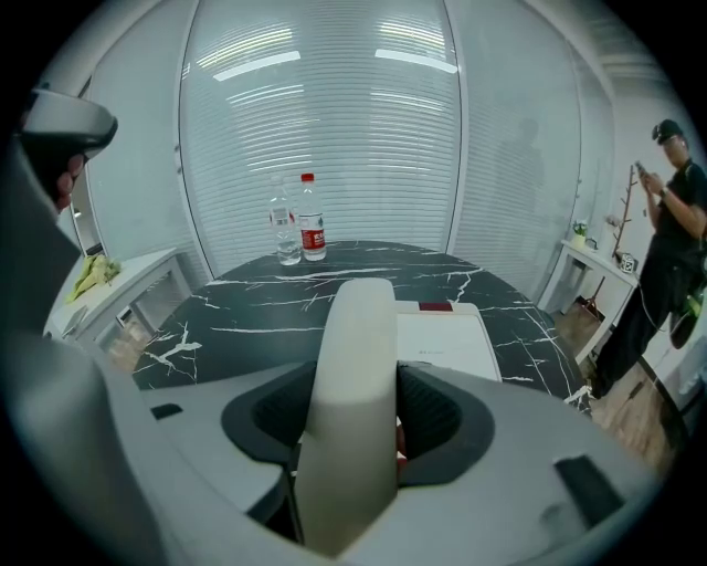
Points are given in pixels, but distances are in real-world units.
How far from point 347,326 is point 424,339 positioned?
0.077 metres

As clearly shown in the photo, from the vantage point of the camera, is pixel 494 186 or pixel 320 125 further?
pixel 494 186

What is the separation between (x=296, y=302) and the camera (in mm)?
295

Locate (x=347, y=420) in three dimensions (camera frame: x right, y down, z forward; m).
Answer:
(-0.004, 0.084, 0.081)

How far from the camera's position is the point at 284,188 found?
36.1 cm

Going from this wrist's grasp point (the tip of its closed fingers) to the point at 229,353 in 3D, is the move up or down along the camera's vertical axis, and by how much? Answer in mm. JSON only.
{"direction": "down", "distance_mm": 51}

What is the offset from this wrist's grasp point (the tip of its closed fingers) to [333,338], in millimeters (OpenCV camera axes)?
(-8, -10, 10)

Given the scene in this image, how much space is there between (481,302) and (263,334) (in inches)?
15.40

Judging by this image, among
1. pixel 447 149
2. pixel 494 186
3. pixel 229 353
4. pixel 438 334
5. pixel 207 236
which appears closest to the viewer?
pixel 438 334

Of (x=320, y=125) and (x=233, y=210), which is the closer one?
(x=320, y=125)

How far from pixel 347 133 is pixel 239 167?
405 mm

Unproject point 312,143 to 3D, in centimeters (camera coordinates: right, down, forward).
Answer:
(-14.1, -45.7, 45.7)

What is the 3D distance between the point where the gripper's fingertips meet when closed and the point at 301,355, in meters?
0.119

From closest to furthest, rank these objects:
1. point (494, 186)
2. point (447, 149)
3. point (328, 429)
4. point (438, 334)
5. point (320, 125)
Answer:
point (328, 429), point (438, 334), point (320, 125), point (447, 149), point (494, 186)

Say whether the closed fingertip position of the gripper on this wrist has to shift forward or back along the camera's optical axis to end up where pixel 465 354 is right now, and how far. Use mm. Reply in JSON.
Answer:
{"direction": "forward", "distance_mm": 22}

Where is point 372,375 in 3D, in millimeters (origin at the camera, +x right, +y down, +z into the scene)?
(12, 62, 98)

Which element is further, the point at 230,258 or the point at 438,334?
the point at 230,258

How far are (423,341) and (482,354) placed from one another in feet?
0.198

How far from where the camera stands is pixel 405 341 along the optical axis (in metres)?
0.144

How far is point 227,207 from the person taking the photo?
1.750 feet

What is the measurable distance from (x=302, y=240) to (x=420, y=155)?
50.6 cm

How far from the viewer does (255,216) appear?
0.566m

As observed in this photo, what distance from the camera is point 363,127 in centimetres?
43.7

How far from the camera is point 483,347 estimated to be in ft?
0.428

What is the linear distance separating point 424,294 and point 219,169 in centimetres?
79.9

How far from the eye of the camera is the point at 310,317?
10.20 inches

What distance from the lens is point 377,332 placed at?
0.384 feet
